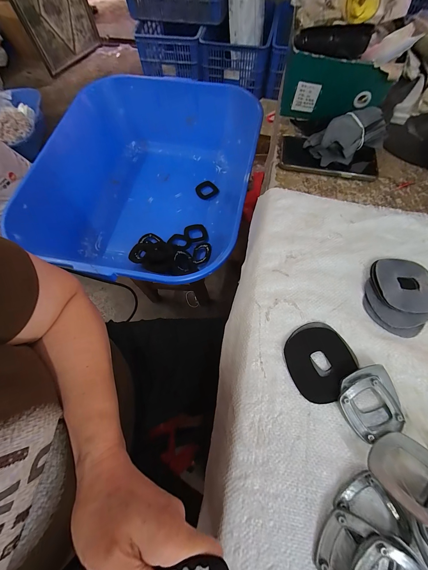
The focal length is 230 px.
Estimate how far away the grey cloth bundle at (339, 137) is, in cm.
38.6
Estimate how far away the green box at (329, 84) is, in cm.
40.5
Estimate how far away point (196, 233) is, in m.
0.631
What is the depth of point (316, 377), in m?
0.268
